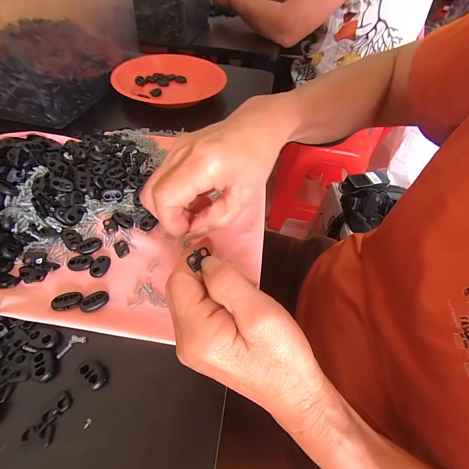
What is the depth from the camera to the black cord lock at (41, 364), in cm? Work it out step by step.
Edges: (42, 349), (42, 382)
Real span parallel to the image plane ≈ 2.4 cm
Span in the image = 382 - 349 = 33 px
Focal length ≈ 230 px
Depth = focal length · real span / span in the image = 230 · 2.4 / 33 = 16.7 cm
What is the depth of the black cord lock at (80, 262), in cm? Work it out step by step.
Edges: (67, 265), (93, 260)
Real span parallel to the image plane ≈ 2.5 cm
Span in the image = √((93 - 67)² + (265 - 260)²) = 26 px
Depth = focal length · real span / span in the image = 230 · 2.5 / 26 = 22.1 cm
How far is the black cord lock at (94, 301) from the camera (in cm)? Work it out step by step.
Edges: (80, 308), (108, 294)
Real span parallel to the image plane ≈ 2.7 cm
Span in the image = √((108 - 80)² + (308 - 294)²) = 31 px
Depth = focal length · real span / span in the image = 230 · 2.7 / 31 = 20.0 cm
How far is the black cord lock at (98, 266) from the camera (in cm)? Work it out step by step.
Edges: (100, 256), (100, 277)
Real span parallel to the image plane ≈ 2.0 cm
Span in the image = 277 - 256 = 21 px
Depth = focal length · real span / span in the image = 230 · 2.0 / 21 = 21.9 cm
